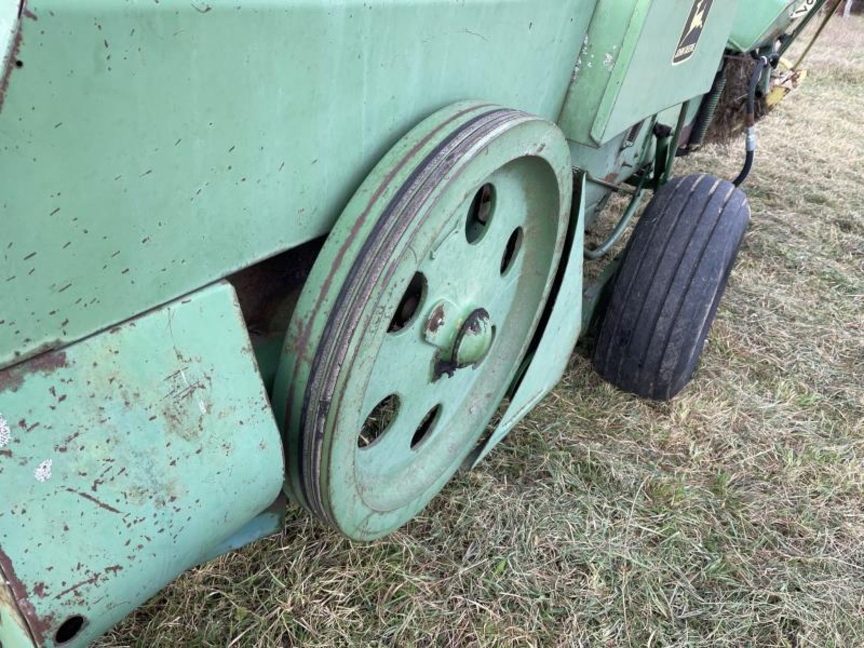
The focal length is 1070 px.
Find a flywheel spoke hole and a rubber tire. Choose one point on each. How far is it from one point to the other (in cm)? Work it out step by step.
Flywheel spoke hole: at (479, 213), depth ≈ 175.2 cm
Rubber tire: at (671, 285), depth ≈ 212.0 cm
Offset in the image plane ≈ 40.9 cm
Depth offset = 212.0 - 175.2 = 36.8 cm
Distance = √(offset in the image plane² + depth offset²) = √(40.9² + 36.8²) = 55.0 cm
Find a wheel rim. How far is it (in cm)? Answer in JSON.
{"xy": [419, 315], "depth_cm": 159.2}
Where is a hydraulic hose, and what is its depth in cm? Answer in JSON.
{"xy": [752, 120], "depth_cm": 293.6}
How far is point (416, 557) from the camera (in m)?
1.883
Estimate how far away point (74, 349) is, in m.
1.191
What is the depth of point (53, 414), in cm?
118.4
